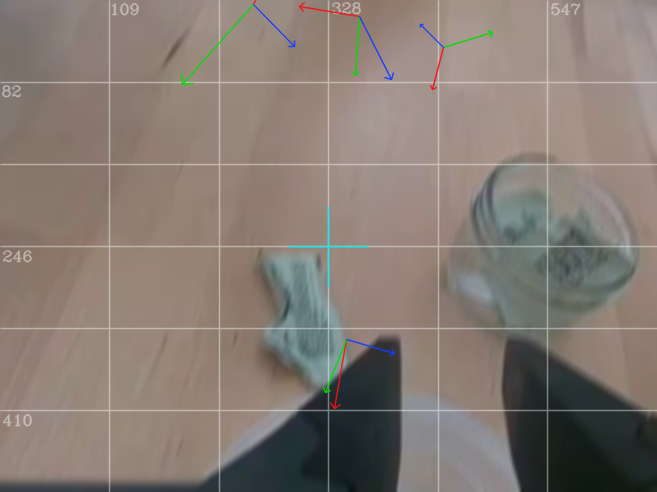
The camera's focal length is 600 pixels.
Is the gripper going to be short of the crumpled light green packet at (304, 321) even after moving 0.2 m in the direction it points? Nope.
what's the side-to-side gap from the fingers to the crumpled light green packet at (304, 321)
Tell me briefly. Just about 0.047 m to the left.
